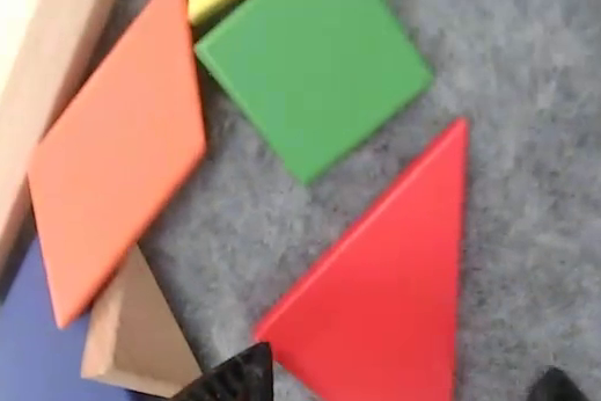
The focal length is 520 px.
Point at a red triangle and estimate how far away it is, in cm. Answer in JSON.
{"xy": [385, 300], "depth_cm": 12.4}
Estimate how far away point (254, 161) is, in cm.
12.1
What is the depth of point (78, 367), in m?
0.123
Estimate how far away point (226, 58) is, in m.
0.105
